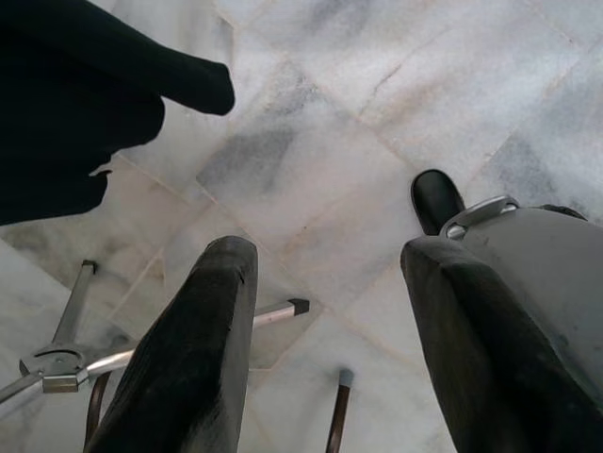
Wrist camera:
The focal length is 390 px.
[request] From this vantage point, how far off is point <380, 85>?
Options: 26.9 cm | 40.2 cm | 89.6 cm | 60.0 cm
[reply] 60.0 cm
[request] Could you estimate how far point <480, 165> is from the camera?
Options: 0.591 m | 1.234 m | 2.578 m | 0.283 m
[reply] 0.591 m
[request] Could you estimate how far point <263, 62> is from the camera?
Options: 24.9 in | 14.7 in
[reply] 24.9 in
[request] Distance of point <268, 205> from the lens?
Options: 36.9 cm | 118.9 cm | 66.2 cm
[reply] 66.2 cm
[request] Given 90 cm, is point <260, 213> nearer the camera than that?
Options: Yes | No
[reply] Yes
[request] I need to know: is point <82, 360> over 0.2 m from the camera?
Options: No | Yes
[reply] Yes
